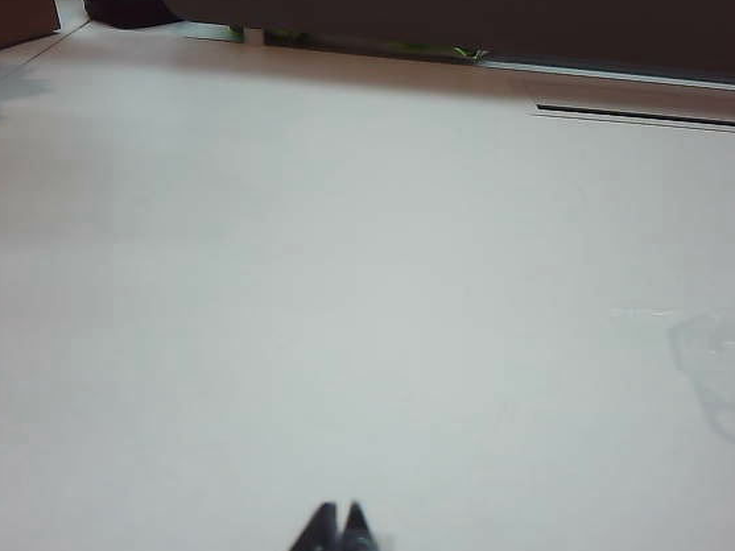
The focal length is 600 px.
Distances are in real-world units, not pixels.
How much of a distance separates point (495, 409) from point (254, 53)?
0.571 m

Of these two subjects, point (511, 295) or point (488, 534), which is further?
point (511, 295)

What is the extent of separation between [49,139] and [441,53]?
1.519 feet

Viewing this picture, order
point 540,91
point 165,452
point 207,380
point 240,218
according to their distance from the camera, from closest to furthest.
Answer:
point 165,452 → point 207,380 → point 240,218 → point 540,91

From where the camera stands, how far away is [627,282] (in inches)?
15.10

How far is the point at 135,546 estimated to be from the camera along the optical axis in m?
0.222

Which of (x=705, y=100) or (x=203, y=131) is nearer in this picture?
(x=203, y=131)

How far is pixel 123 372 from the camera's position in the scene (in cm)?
29.2

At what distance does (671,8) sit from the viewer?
2.276 ft

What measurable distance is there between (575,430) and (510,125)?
1.283ft

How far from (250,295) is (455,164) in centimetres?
24.5

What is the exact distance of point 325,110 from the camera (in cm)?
59.0

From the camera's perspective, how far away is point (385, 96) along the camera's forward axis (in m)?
0.633

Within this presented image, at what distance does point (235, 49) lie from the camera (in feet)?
2.371

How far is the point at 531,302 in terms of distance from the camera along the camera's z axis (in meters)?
0.359

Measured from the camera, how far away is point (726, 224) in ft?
1.501

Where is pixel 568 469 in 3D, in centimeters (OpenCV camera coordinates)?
(8.9, 8.6, 26.0)

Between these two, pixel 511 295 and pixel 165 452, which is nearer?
pixel 165 452

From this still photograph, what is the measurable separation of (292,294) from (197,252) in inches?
2.81

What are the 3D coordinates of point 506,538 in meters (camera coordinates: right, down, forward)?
(0.054, 0.103, 0.232)

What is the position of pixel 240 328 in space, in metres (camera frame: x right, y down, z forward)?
(-0.067, 0.029, 0.322)

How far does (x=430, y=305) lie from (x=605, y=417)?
0.113 m

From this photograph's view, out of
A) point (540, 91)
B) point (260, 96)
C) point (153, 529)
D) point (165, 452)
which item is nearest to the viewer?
point (153, 529)
